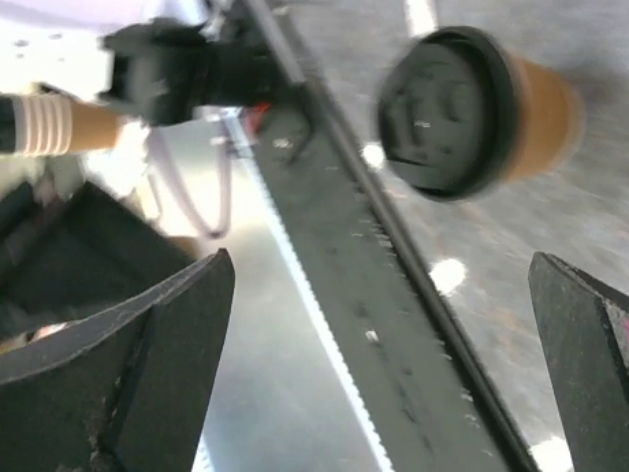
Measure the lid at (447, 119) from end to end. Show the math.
Actual span ≈ 8.3 cm
Edge pixels: (447, 29), (447, 199)
Span in the image = 199 - 29 = 170 px
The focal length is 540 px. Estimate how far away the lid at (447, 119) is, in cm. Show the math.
Depth = focal length × actual span / span in the image = 540 × 8.3 / 170 = 26.4 cm
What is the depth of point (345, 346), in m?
0.48
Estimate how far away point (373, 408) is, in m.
0.46
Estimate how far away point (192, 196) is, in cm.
68.8
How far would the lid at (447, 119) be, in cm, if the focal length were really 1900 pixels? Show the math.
Depth = focal length × actual span / span in the image = 1900 × 8.3 / 170 = 92.8 cm
